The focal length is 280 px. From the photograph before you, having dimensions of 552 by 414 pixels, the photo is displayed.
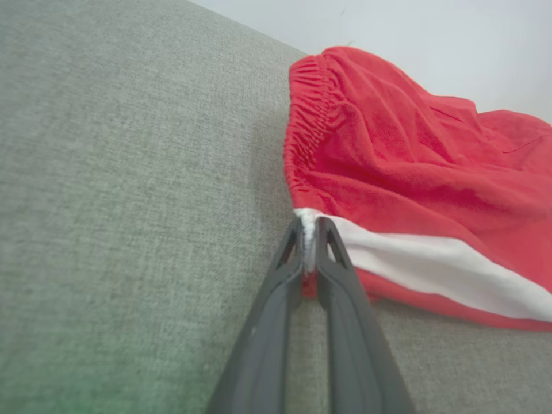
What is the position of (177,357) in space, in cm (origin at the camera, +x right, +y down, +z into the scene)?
(-2.8, 4.3, 8.0)

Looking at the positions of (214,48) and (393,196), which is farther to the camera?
(214,48)

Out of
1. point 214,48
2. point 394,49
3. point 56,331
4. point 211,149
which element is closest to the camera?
point 56,331

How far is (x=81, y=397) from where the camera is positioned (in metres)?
0.07

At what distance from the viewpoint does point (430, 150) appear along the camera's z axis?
14.5 cm

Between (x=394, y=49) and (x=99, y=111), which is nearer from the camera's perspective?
(x=99, y=111)

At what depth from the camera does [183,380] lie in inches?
3.06

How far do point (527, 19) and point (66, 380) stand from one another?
2.348ft

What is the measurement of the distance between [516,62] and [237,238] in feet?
2.22

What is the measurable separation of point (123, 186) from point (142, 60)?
0.09m

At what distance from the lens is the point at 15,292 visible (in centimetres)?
7.6

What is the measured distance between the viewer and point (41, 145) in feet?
0.34

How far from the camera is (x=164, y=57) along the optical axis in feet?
0.55

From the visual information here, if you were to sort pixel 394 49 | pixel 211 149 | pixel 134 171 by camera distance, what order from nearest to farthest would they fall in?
pixel 134 171
pixel 211 149
pixel 394 49

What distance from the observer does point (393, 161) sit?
0.415ft

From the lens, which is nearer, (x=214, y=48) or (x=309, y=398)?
(x=309, y=398)

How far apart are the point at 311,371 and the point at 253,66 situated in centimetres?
19.8

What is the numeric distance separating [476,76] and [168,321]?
664 millimetres

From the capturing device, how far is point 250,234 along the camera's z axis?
0.368 feet

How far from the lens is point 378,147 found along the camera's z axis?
12.7cm

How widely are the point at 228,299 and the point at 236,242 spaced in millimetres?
22

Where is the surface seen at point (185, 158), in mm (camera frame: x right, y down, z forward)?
(-38, -20, 123)

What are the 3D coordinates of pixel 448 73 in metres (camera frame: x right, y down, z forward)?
(0.327, -0.256, 0.498)
